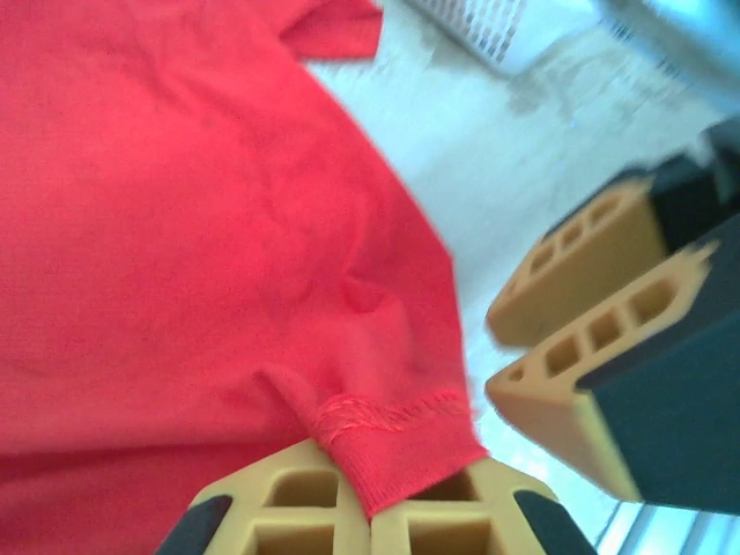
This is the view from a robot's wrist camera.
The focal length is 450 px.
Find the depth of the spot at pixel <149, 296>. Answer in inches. 10.4 inches
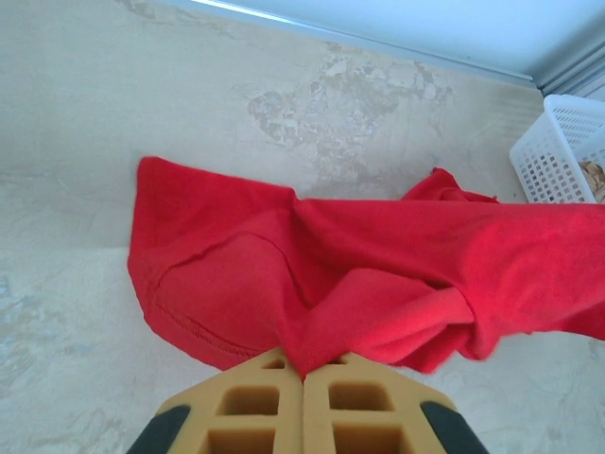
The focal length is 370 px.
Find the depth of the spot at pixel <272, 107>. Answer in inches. 18.3 inches
